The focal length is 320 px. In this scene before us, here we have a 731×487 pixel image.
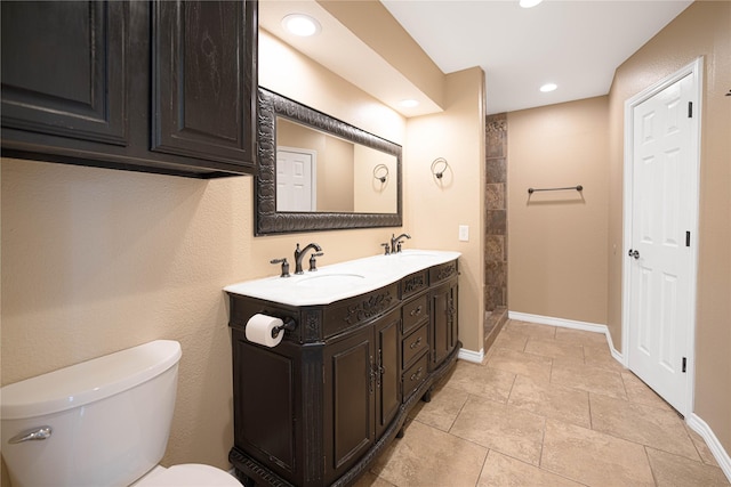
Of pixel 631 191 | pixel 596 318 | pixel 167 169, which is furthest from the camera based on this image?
pixel 596 318

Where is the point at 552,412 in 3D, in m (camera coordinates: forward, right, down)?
(2.11, 1.23, 1.11)

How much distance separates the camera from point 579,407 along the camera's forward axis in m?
2.16

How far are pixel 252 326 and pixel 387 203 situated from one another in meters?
1.77

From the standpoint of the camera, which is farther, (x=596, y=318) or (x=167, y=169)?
(x=596, y=318)

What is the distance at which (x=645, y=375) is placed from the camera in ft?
8.09

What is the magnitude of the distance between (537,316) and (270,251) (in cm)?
348

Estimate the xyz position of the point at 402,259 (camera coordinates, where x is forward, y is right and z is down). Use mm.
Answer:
(2363, 274, 118)

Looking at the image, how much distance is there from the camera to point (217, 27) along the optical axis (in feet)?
3.32

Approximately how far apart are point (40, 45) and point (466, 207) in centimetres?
263

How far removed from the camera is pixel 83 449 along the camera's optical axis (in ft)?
2.85

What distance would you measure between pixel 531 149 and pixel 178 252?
384cm

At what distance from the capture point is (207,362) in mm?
1417

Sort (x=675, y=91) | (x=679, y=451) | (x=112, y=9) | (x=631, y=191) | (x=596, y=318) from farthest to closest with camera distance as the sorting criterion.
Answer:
(x=596, y=318) → (x=631, y=191) → (x=675, y=91) → (x=679, y=451) → (x=112, y=9)

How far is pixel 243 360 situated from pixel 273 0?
5.28ft

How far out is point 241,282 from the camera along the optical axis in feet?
5.15

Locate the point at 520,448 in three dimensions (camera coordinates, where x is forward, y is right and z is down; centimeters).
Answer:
(178, 86, 114)

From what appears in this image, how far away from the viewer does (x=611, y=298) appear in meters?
3.24

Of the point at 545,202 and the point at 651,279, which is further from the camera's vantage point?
the point at 545,202

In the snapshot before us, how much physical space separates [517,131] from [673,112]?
1.78 meters

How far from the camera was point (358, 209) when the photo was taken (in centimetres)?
239

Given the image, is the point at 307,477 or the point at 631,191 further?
the point at 631,191

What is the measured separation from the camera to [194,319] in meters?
1.37
